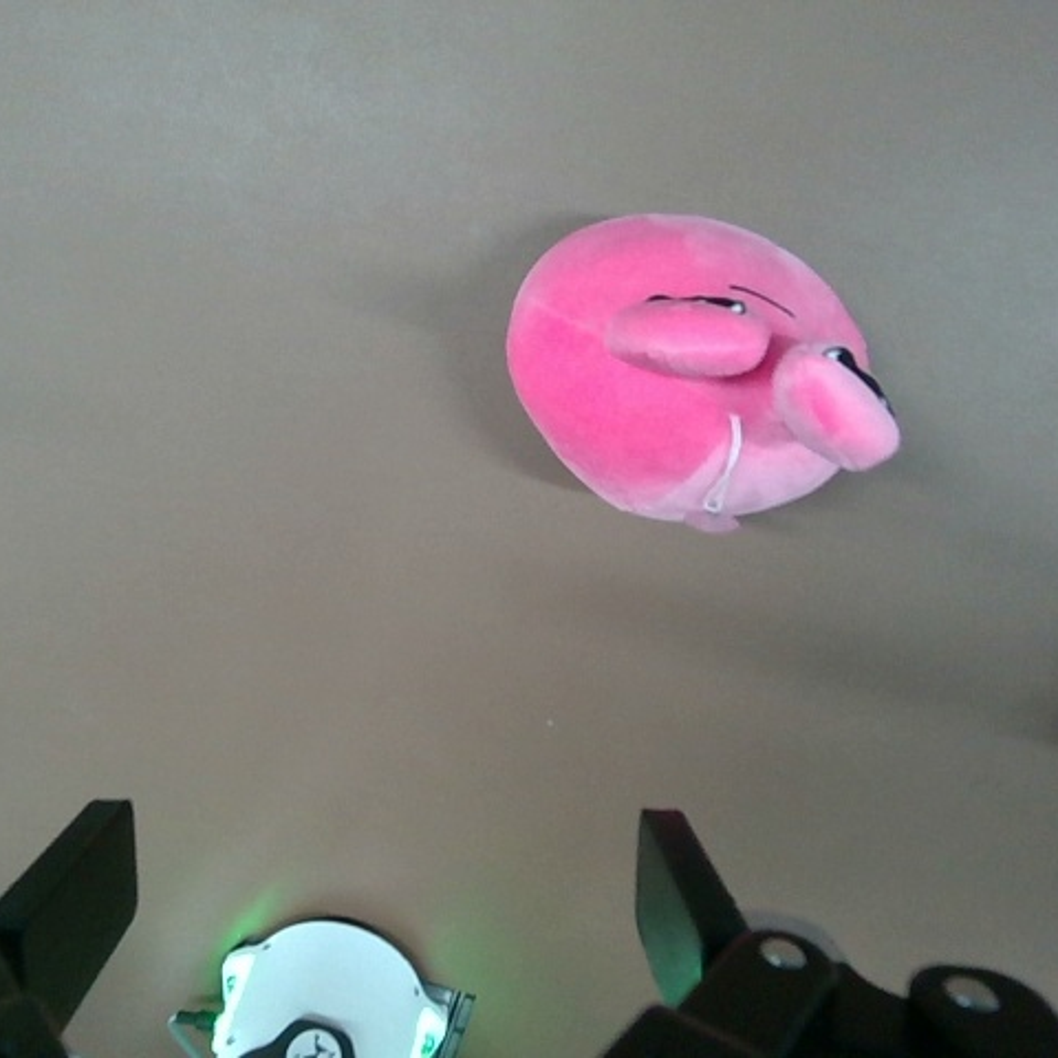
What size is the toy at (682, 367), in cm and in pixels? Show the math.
Actual size: about 15.6 cm
Edge pixels: (541, 431), (837, 299)
Apparent size = sqrt((837 - 541)^2 + (431 - 299)^2) = 324 px
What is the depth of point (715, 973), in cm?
10.4
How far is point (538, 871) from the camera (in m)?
0.623
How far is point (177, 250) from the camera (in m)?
0.522
